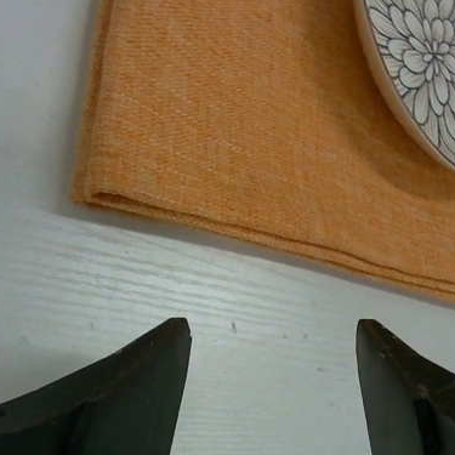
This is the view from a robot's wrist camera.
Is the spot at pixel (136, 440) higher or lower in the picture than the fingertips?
The spot at pixel (136, 440) is lower in the picture.
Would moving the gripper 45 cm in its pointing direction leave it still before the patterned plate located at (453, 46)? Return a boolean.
false
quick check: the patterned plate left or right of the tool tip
Going by the photo, right.
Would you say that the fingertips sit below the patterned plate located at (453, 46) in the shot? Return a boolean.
True.
